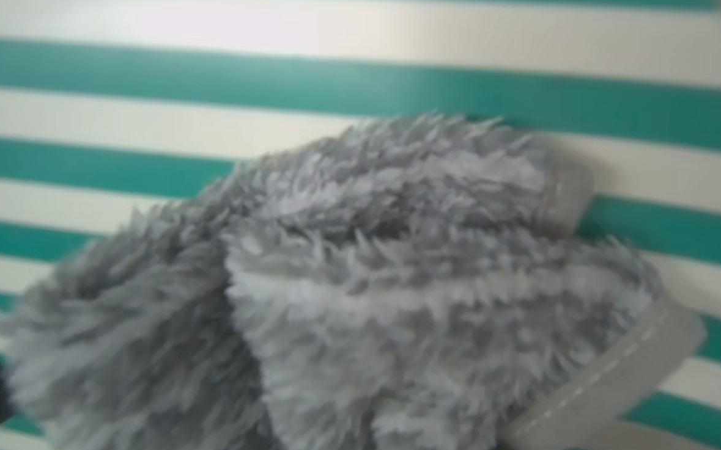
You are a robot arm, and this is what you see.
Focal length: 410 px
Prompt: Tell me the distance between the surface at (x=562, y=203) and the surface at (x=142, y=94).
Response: About 78 mm.

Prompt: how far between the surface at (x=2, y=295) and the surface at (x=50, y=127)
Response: Straight line: 47 mm.

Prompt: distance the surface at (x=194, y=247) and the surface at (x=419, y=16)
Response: Just about 52 mm.

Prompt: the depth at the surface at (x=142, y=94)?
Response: About 77 mm.

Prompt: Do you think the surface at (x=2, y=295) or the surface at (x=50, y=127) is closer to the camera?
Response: The nearer one is the surface at (x=50, y=127).

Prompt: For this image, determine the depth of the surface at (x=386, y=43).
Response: About 66 mm.

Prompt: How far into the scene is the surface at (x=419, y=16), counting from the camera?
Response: I'd say 64 mm.

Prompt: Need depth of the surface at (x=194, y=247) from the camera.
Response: 72 mm, roughly.

